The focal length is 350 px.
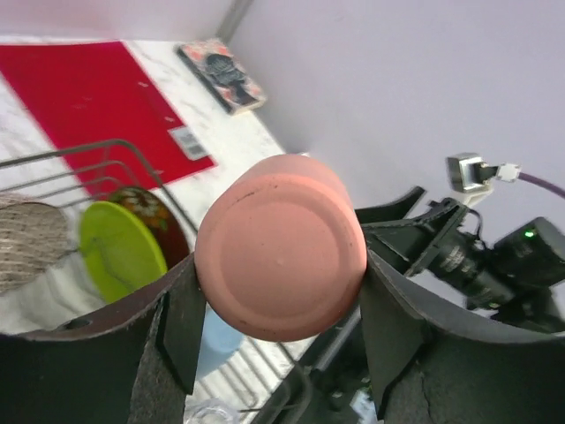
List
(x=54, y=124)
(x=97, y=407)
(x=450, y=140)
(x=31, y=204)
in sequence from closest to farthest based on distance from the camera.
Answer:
(x=97, y=407), (x=31, y=204), (x=54, y=124), (x=450, y=140)

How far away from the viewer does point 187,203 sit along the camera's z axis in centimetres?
59.2

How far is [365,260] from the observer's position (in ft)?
0.397

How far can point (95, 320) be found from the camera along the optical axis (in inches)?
3.00

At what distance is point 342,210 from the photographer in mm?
115

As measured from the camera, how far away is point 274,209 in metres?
0.114

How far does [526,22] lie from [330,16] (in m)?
0.364

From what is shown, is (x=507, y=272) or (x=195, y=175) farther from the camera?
(x=195, y=175)

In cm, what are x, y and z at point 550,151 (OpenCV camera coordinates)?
(47.0, -11.1, 61.1)

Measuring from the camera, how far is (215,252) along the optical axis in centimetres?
11.7

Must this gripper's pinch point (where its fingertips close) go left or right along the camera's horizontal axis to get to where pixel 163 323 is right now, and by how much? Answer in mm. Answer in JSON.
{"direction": "left", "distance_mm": 31}

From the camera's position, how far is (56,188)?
47.2 centimetres

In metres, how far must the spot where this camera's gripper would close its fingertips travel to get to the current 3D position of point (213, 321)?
0.256

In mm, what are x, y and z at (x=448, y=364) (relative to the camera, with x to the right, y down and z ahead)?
(29, 27, 62)

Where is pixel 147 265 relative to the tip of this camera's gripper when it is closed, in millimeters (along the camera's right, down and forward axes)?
(-146, 37, 216)

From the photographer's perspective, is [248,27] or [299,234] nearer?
[299,234]

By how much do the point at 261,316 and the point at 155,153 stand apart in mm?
544

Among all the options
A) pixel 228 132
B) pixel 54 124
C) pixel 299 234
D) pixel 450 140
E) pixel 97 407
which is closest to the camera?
pixel 97 407

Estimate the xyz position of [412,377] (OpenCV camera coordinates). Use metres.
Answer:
(0.029, 0.038, 0.080)

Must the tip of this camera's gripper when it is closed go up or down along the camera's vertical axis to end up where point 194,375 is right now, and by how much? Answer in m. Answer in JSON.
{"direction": "down", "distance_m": 0.037}

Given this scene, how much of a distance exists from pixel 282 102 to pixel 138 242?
2.031 ft

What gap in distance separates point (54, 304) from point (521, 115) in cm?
78.0

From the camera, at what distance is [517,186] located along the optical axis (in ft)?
2.149

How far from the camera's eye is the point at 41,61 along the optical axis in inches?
21.93

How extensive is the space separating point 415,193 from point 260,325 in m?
0.365

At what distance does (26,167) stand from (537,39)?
2.637ft
